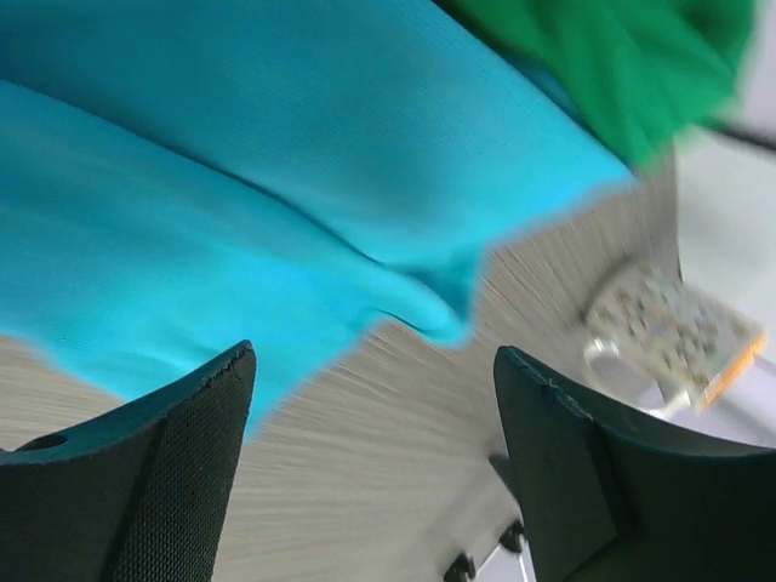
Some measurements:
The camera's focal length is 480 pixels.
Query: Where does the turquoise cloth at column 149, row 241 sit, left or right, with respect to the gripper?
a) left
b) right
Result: a
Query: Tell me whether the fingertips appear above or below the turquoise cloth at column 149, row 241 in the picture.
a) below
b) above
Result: a
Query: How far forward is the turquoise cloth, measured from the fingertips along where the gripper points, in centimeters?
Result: 2.7 cm
